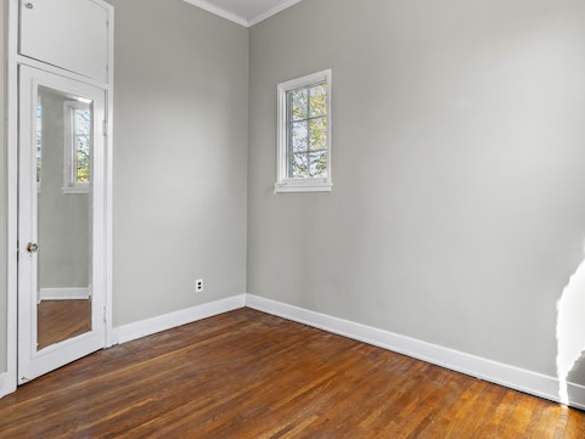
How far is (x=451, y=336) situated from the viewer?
8.83ft

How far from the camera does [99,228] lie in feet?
10.3

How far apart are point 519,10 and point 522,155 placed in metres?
0.95

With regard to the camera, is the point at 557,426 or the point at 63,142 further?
the point at 63,142

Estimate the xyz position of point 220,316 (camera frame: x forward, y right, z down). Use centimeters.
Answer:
(400, -75, 103)

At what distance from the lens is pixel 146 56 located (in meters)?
3.41

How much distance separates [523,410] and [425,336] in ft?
2.65

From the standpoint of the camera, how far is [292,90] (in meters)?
3.86

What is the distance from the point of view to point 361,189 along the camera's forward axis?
10.5ft

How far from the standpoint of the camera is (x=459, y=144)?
259cm

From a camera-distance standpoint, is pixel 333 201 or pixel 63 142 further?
pixel 333 201

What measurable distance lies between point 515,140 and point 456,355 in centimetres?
158

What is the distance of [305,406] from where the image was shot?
228cm

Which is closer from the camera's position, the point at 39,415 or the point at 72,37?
the point at 39,415

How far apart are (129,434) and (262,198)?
2564 millimetres

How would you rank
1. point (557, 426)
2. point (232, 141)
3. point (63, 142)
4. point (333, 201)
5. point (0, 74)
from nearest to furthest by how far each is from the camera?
point (557, 426) → point (0, 74) → point (63, 142) → point (333, 201) → point (232, 141)

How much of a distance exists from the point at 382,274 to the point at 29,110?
2.87 metres

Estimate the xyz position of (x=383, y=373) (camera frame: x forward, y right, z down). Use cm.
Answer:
(266, 67, 112)

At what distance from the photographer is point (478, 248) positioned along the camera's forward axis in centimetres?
254

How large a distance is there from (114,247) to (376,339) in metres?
2.39

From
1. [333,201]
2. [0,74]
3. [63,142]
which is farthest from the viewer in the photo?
[333,201]

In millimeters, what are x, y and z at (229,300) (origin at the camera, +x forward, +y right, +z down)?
(4177, -694, 906)

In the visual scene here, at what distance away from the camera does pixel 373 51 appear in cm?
306
